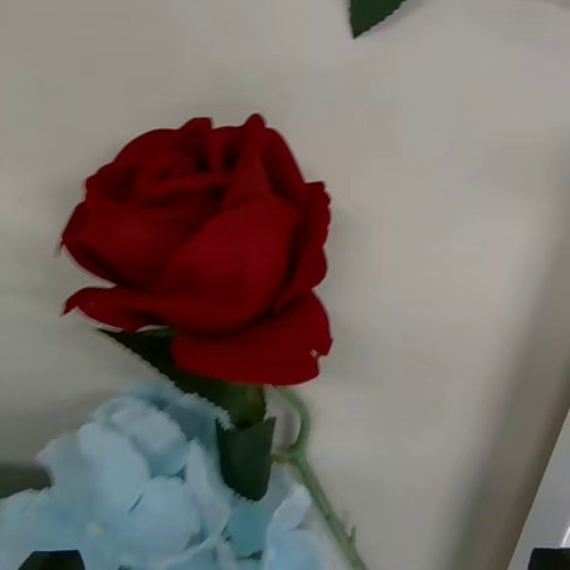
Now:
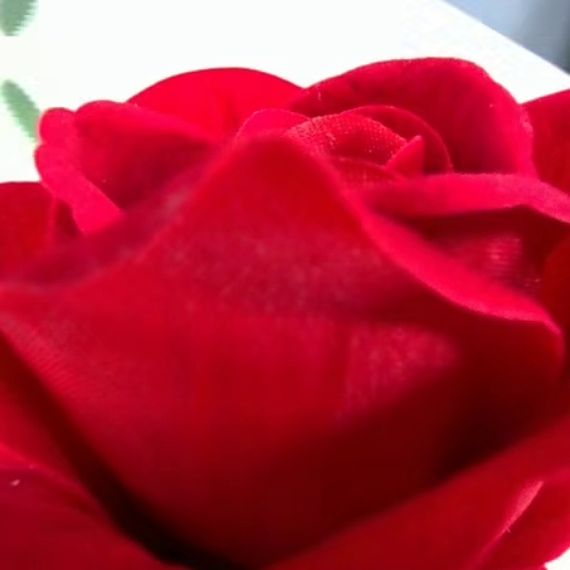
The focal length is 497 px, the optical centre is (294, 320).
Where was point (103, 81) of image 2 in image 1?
out of view
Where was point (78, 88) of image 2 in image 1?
out of view
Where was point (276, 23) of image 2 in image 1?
out of view
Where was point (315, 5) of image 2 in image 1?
out of view
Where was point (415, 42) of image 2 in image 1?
out of view
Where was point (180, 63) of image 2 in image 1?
out of view
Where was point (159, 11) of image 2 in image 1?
out of view
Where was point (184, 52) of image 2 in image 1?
out of view
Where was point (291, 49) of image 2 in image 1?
out of view
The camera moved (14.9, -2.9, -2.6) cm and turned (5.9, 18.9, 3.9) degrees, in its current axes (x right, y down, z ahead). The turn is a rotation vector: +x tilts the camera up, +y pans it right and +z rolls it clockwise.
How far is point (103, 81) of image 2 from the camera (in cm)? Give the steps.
In image 1: out of view, so can't triangulate
Depth ≈ 24.5 cm
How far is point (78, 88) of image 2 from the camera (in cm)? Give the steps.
In image 1: out of view, so can't triangulate
Depth ≈ 24.0 cm
